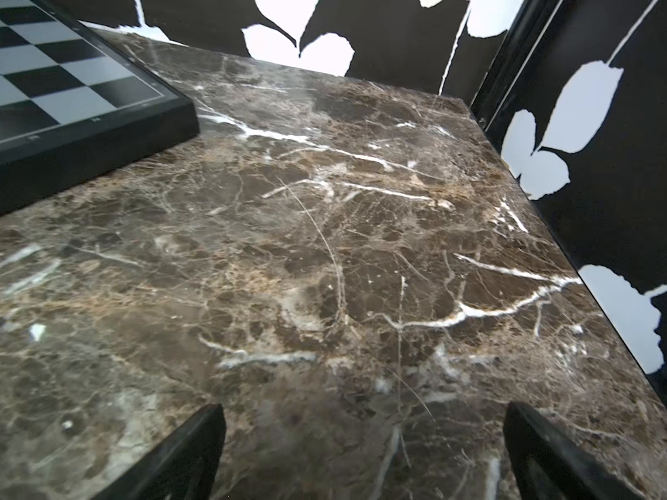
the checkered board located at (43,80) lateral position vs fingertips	left by 21.5 centimetres
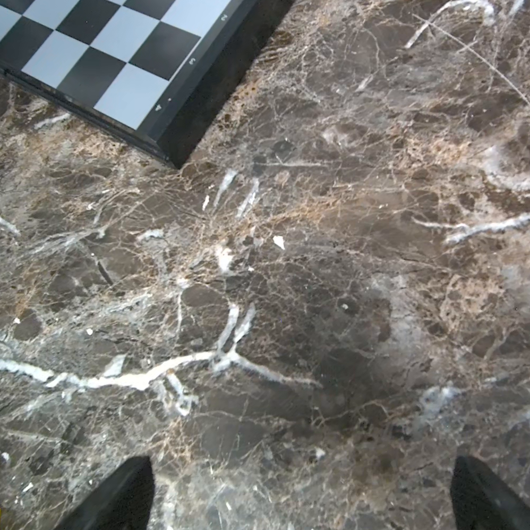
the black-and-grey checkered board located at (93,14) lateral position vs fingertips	left by 12.9 centimetres
